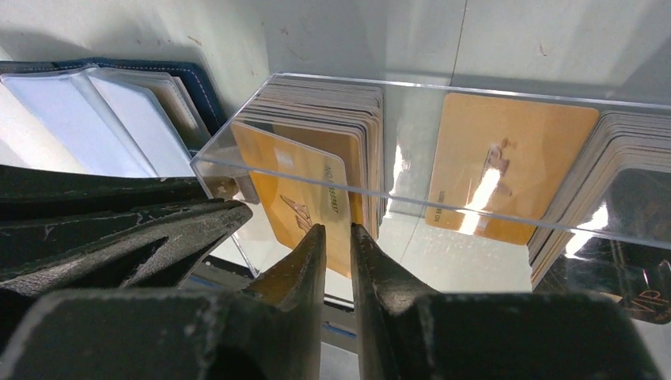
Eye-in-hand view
the point at (x=435, y=66) z distance from camera (centimetres): 13.2
sensor-to-point at (x=311, y=114) distance (centimetres): 13.3
the point at (x=434, y=163) distance from the point at (x=311, y=114) (centimetres): 6.7
farther object (the point at (x=252, y=153) | the point at (x=85, y=185)): point at (x=252, y=153)
estimated depth of the point at (x=585, y=186) (centimetres): 12.6
estimated 3D distance, the point at (x=252, y=153) to the point at (x=585, y=186) (centimetres): 12.9
